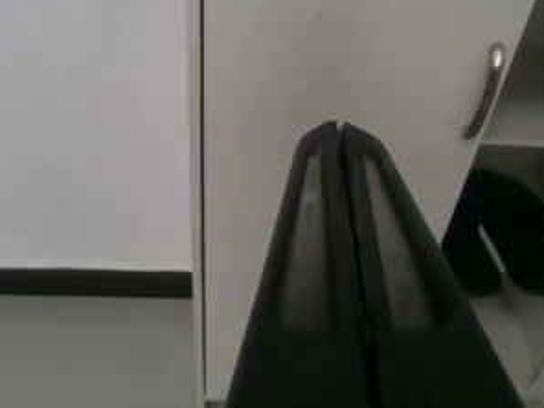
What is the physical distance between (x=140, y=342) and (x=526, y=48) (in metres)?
0.664

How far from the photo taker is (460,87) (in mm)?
414

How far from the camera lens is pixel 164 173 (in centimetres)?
79.6

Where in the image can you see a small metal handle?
(489, 89)

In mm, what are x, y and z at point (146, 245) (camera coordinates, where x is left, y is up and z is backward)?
(183, -59, -894)

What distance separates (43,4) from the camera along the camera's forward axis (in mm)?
629

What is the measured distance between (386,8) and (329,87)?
0.065m

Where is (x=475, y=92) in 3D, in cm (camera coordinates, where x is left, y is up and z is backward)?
(-14.4, 7.9, -41.8)

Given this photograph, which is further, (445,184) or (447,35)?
(445,184)

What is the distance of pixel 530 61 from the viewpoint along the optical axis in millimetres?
642

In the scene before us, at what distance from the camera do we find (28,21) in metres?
0.643

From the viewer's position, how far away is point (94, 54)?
67.0 cm

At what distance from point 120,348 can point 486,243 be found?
54.3 centimetres

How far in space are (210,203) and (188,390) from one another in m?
0.489

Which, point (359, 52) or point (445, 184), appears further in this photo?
point (445, 184)

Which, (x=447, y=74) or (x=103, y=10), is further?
(x=103, y=10)

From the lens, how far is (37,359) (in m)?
0.893

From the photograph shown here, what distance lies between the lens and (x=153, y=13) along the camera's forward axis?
2.087 ft
